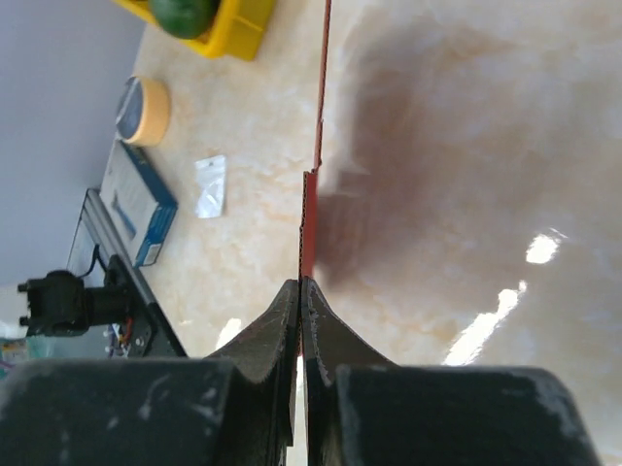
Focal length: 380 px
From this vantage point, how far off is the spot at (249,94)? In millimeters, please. 442 mm
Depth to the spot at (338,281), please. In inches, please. 13.6 in
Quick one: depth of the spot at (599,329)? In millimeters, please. 217 mm
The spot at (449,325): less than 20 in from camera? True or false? true
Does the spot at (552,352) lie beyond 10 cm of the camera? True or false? true
